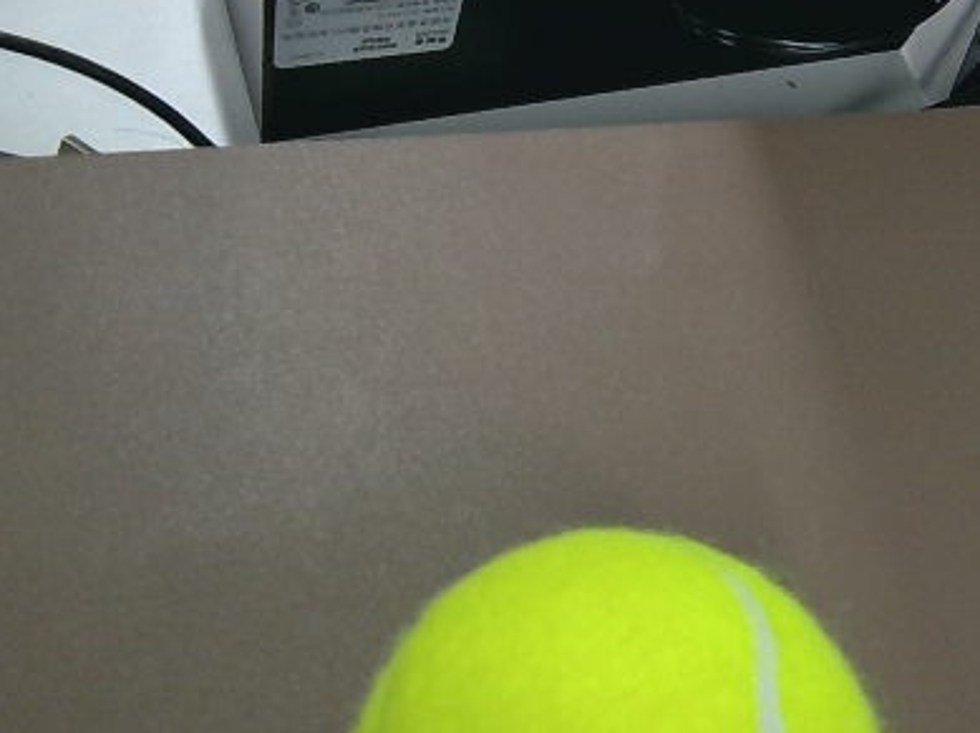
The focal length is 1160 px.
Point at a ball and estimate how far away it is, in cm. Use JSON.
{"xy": [615, 691], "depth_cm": 13.0}
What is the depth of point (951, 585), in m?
0.211
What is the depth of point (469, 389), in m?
0.208
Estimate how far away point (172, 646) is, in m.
0.176
